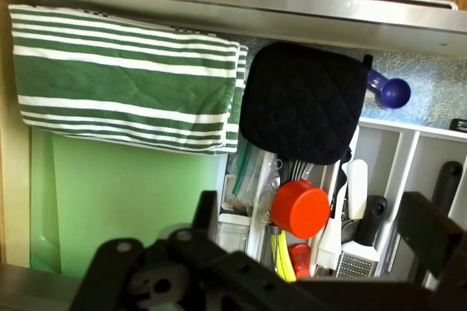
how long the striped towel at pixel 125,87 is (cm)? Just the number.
32

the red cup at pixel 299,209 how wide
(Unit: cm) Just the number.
9

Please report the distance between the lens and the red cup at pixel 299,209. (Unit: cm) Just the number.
52

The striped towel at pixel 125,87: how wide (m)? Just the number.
0.17

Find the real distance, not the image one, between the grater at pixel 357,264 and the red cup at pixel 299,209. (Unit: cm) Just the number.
17

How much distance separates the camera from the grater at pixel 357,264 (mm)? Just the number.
592

